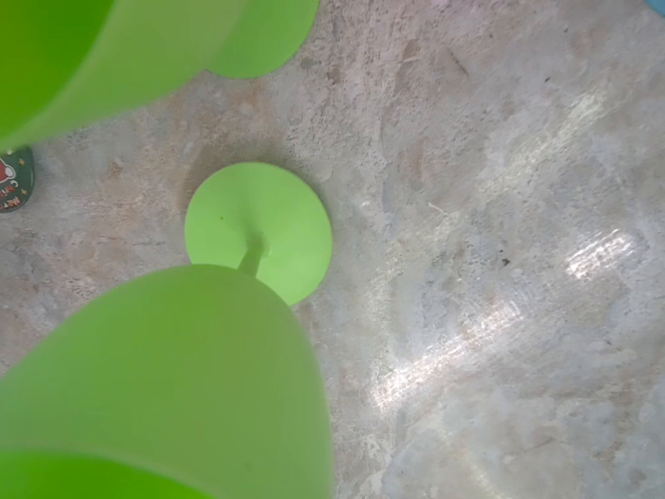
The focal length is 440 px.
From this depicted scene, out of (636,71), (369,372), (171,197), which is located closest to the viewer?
(636,71)

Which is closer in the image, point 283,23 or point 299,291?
point 283,23

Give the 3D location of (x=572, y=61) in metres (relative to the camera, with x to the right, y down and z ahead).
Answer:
(0.102, -0.074, 0.195)

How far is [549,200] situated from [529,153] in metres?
0.02

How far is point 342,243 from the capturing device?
9.14 inches

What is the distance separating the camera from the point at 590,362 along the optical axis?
0.797ft

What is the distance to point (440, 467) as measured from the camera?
11.02 inches

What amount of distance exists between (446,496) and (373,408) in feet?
0.28

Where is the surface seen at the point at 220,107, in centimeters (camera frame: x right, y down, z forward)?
(-5.3, -6.2, 21.4)

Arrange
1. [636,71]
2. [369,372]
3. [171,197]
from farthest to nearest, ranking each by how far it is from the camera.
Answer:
[369,372] → [171,197] → [636,71]

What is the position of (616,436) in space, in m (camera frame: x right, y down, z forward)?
(0.171, 0.106, 0.259)

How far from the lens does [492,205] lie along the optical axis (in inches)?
8.60

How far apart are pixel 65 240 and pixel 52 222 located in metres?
0.01

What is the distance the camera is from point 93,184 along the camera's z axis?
23.3 cm

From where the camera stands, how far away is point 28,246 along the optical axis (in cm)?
25.0

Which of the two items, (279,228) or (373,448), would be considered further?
(373,448)

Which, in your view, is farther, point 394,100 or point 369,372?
point 369,372

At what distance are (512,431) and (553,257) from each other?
10.9 centimetres

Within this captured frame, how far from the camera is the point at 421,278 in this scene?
23.5cm

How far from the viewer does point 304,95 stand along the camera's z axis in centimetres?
20.9

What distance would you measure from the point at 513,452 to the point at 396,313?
0.12 m

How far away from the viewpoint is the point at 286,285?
8.97 inches
